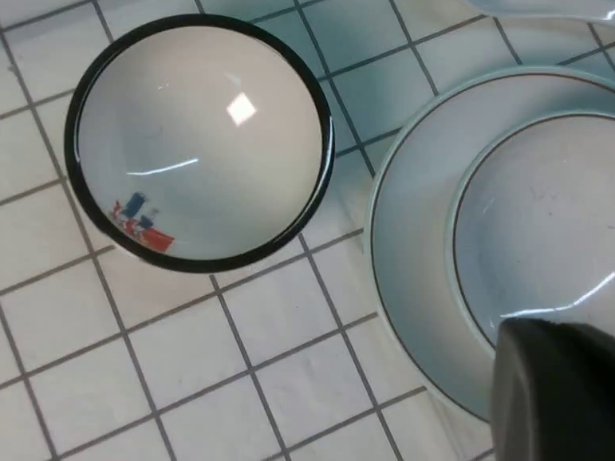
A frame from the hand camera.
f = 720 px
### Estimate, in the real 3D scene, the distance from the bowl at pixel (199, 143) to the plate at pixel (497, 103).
Taking depth into account, the bowl at pixel (199, 143) and the plate at pixel (497, 103) are 14.7 cm apart.

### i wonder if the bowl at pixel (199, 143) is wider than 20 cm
No.

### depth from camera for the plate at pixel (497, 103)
Seen from the camera, the plate at pixel (497, 103) lies at a depth of 35.4 cm.

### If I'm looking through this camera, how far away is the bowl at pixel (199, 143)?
Seen from the camera, the bowl at pixel (199, 143) lies at a depth of 33.1 cm.

